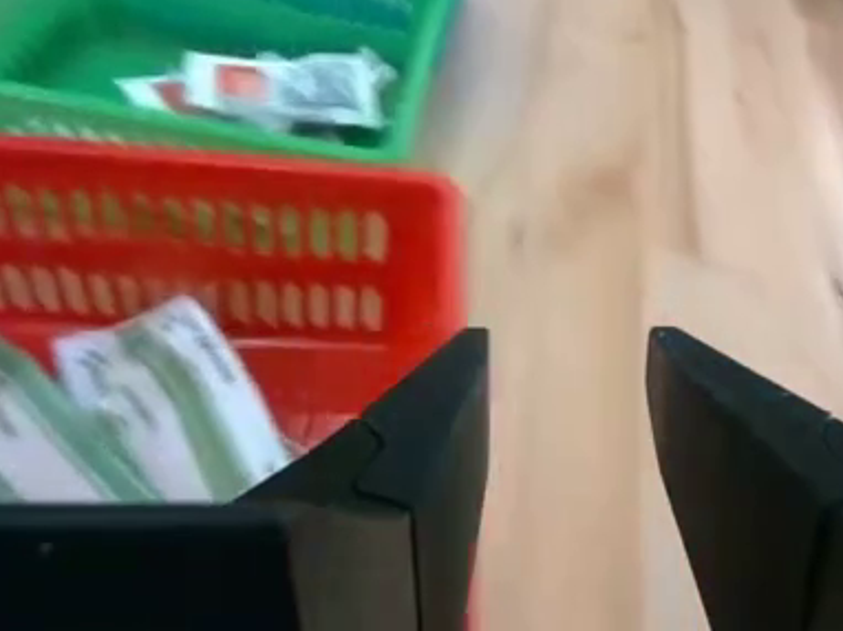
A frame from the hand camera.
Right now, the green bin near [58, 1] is 24.8 cm from the gripper tips.
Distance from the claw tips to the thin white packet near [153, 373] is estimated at 10.9 cm.
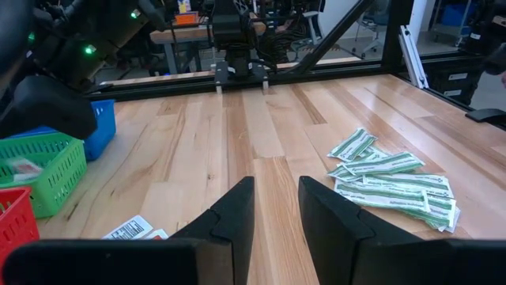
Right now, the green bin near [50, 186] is 27.2 cm from the gripper tips.
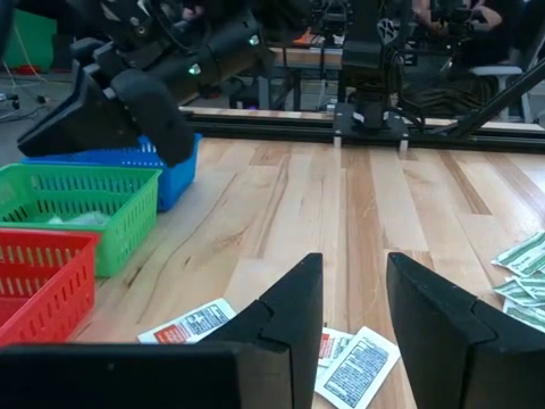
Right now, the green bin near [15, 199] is 39.5 cm from the gripper tips.
